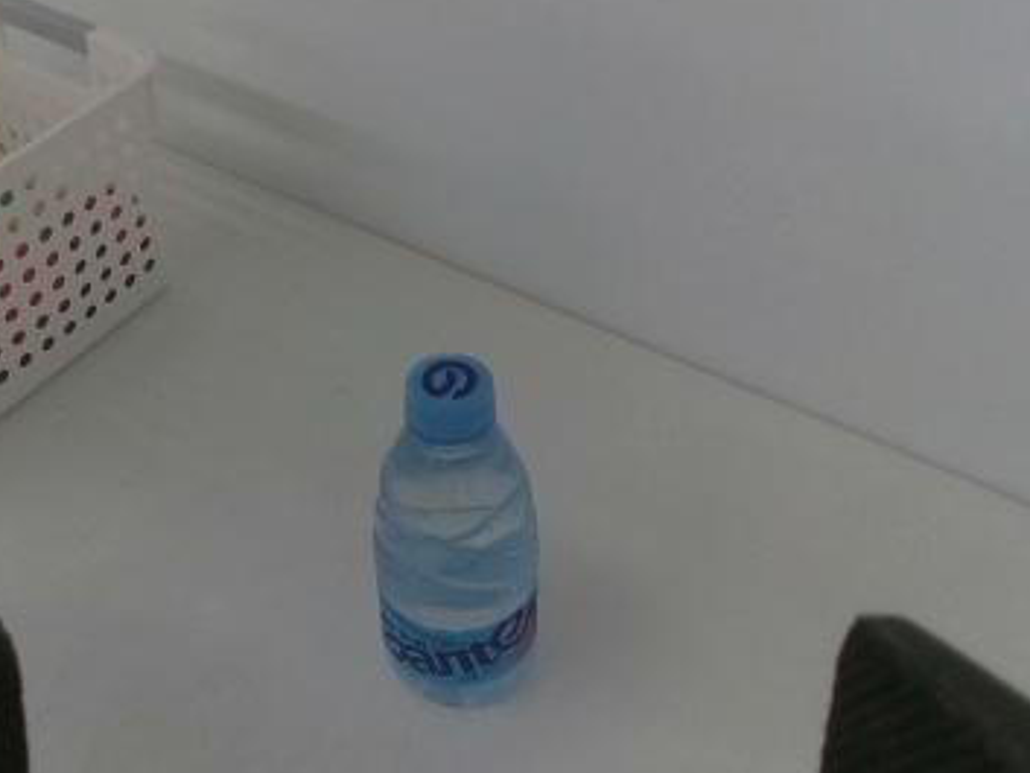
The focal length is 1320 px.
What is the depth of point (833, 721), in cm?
11.6
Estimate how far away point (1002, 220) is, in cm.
52.3
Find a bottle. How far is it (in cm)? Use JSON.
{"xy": [453, 514], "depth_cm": 46.0}
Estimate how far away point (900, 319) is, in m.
0.58
